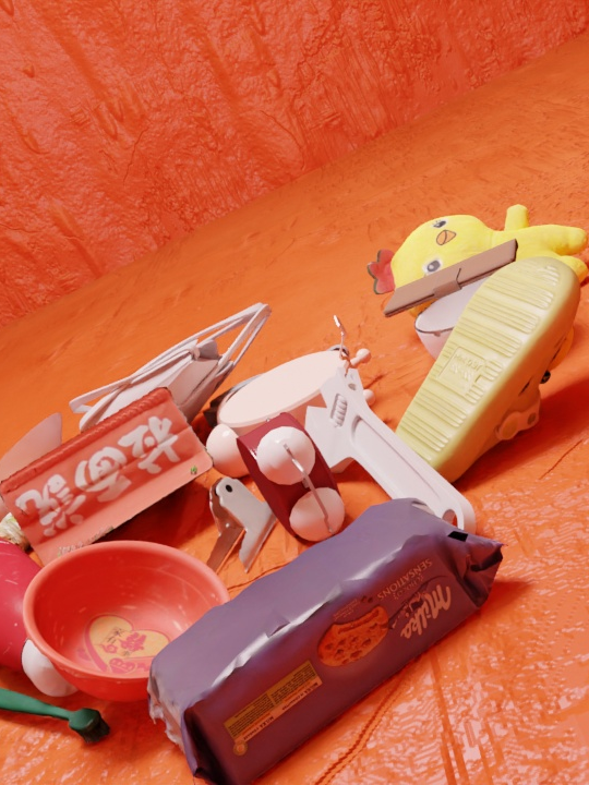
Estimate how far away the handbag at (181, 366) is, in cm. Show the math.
Edges: (73, 412), (269, 308)
True size across the line of sight: about 23.1 cm
Apparent size = sqrt((269 - 73)^2 + (412 - 308)^2) = 222 px
Focal length: about 1000 px
Depth = focal length * true size / apparent size = 1000 * 23.1 / 222 = 104.1 cm
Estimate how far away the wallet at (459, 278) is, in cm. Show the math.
Edges: (384, 308), (517, 251)
True size across the line of sight: about 12.8 cm
Apparent size = sqrt((517 - 384)^2 + (308 - 251)^2) = 145 px
Depth = focal length * true size / apparent size = 1000 * 12.8 / 145 = 88.3 cm
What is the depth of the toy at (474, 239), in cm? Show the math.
Edges: (376, 255), (587, 243)
True size across the line of sight: about 20.7 cm
Apparent size = sqrt((587 - 376)^2 + (255 - 243)^2) = 211 px
Depth = focal length * true size / apparent size = 1000 * 20.7 / 211 = 98.1 cm
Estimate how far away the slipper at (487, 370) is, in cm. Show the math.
Edges: (561, 261), (438, 472)
True size across the line of sight: about 17.4 cm
Apparent size = sqrt((561 - 438)^2 + (472 - 261)^2) = 244 px
Depth = focal length * true size / apparent size = 1000 * 17.4 / 244 = 71.3 cm
